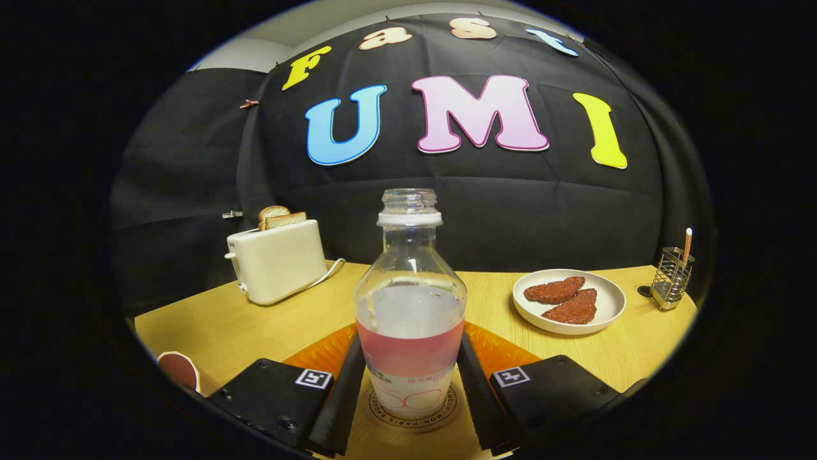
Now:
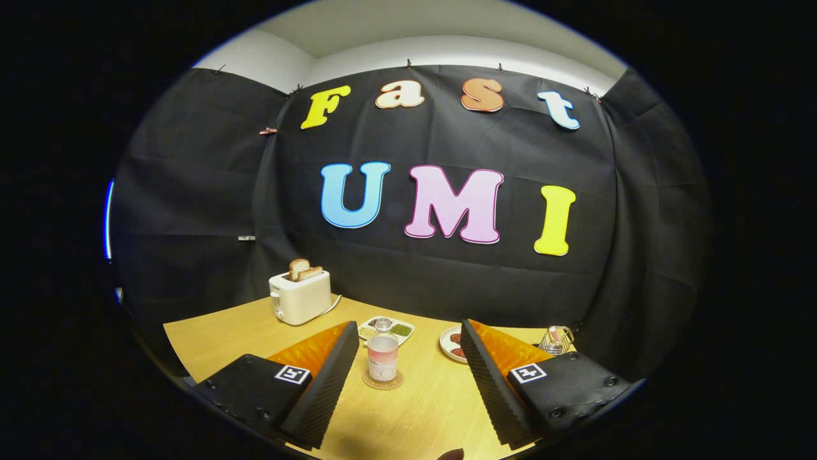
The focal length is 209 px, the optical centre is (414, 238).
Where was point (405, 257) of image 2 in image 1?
[426, 183]
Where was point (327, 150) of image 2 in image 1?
[311, 96]
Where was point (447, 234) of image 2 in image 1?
[478, 142]
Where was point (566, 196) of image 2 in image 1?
[601, 105]
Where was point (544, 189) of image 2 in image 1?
[576, 95]
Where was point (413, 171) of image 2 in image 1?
[416, 84]
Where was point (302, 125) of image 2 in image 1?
[284, 87]
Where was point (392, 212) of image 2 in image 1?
[397, 132]
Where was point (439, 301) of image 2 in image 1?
[486, 246]
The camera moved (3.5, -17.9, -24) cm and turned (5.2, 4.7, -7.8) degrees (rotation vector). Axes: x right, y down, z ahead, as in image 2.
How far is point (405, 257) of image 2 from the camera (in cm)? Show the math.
Same point in image 1: (426, 183)
Lens distortion: too large to triangulate
Depth ~ 75.4 cm
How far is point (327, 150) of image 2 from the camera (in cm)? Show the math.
Same point in image 1: (311, 96)
Lens distortion: too large to triangulate
Depth ~ 82.9 cm
